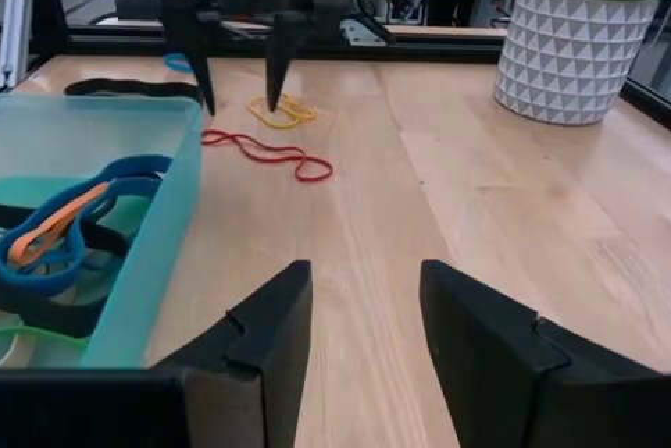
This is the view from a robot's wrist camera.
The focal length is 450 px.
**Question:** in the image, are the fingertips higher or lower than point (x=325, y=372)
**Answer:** higher

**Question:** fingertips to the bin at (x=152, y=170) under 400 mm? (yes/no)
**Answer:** yes

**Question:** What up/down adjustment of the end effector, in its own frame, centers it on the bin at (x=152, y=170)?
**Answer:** down by 38 mm

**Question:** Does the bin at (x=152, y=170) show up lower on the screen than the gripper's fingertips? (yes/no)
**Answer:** no

